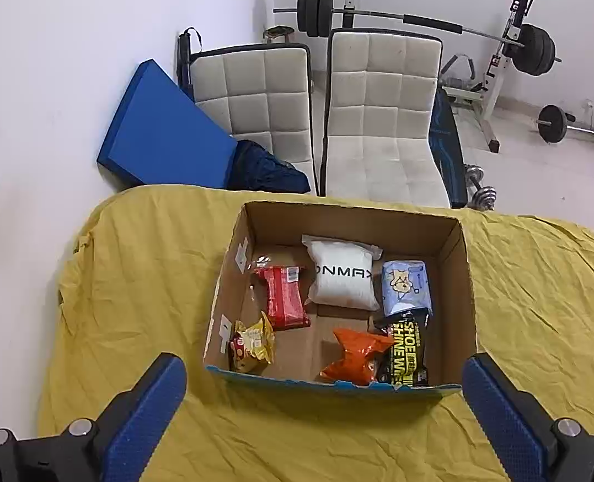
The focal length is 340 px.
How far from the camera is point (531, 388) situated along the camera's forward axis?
409mm

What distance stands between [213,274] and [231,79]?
2.204ft

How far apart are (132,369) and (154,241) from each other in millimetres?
233

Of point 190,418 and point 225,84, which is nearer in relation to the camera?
point 190,418

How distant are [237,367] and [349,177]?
31.50 inches

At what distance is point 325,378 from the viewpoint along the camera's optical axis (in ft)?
1.476

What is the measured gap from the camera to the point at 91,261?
535mm

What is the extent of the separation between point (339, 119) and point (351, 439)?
3.446ft

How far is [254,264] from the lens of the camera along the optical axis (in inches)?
21.71

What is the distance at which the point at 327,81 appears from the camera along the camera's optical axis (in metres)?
1.068

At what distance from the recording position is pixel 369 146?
1181 mm

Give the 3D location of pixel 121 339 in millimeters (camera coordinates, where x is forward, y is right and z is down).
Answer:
(475, -285, 153)

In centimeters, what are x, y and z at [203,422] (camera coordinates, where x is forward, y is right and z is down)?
(41.1, -13.6, 25.0)

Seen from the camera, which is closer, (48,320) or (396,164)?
(48,320)

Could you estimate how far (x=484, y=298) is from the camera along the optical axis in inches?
19.98

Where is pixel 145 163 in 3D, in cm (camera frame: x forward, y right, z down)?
(70.3, -34.8, -17.8)

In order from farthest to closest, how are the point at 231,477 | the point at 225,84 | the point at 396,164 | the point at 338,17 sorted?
the point at 338,17, the point at 396,164, the point at 225,84, the point at 231,477

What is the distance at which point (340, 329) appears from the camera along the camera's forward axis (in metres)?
0.458

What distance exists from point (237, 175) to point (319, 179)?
28.0cm

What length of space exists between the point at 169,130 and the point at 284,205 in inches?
18.25

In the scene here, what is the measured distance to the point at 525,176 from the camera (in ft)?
5.446

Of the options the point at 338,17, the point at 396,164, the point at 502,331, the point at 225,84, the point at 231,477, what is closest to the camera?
the point at 231,477

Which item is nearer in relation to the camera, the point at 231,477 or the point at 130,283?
the point at 231,477
